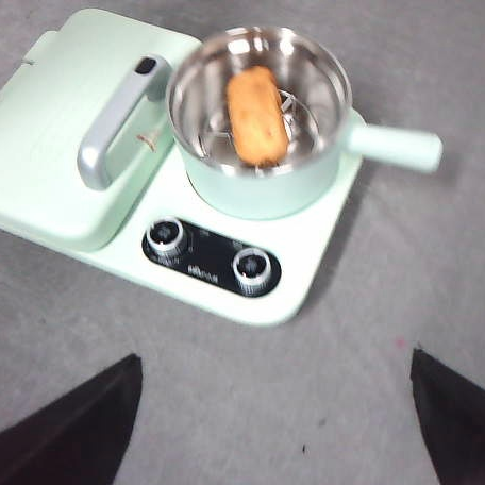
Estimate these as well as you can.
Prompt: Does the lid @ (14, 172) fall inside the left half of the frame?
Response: Yes

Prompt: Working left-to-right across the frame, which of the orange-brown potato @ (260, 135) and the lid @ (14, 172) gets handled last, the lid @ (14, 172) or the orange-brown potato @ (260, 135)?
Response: The orange-brown potato

